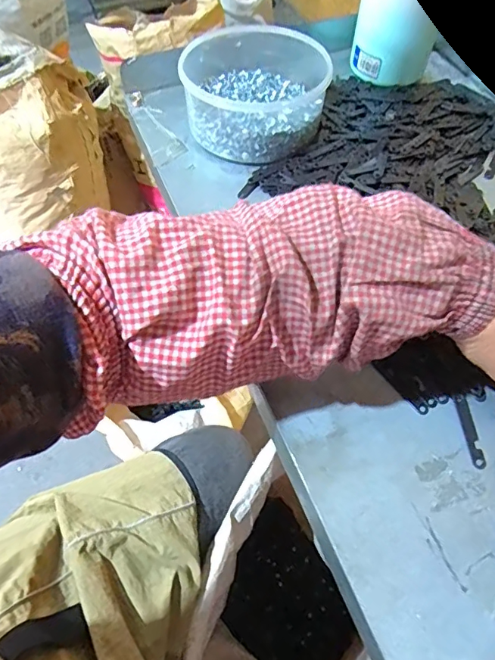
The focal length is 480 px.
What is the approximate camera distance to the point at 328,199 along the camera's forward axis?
0.897 ft

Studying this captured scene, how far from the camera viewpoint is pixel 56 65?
1073mm

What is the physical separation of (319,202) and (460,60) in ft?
1.538

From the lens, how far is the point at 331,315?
25.6 centimetres

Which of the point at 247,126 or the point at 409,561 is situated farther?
the point at 247,126

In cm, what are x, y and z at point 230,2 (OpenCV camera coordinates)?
(-6.8, -131.4, 191.7)

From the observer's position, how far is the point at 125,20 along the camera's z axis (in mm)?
1292

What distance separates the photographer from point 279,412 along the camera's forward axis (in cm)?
33.8

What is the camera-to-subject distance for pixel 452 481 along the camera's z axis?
0.309 m

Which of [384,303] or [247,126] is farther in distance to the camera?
[247,126]

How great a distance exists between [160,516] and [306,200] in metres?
0.392

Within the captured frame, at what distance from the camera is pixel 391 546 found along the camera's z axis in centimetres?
28.6

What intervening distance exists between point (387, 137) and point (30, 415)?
432 mm

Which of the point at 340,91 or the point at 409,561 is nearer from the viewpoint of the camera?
the point at 409,561

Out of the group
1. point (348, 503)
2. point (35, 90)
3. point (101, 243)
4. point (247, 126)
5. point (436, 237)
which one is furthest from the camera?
point (35, 90)

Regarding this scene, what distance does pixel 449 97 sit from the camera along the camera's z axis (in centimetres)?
54.8

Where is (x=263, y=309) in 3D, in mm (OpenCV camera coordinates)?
(9, -11, 251)

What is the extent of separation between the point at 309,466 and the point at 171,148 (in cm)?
36.1

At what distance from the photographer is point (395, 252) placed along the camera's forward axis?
25.0cm

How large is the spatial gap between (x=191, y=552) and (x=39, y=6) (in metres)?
1.392

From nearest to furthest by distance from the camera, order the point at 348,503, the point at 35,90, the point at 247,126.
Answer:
the point at 348,503 < the point at 247,126 < the point at 35,90

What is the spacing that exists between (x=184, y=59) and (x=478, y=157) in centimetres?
31.7

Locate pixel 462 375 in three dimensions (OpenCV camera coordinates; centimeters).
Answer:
(15.5, 3.3, 34.3)
